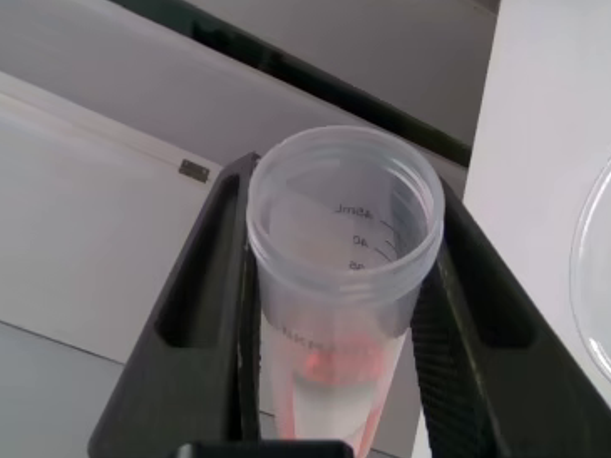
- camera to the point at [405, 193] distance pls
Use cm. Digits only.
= 10.2
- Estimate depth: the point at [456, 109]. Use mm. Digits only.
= 1582
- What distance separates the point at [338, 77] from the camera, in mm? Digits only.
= 1470
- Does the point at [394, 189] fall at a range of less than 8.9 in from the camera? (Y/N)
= Y
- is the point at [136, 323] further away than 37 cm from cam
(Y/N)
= Y
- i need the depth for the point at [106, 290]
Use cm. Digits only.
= 90.1
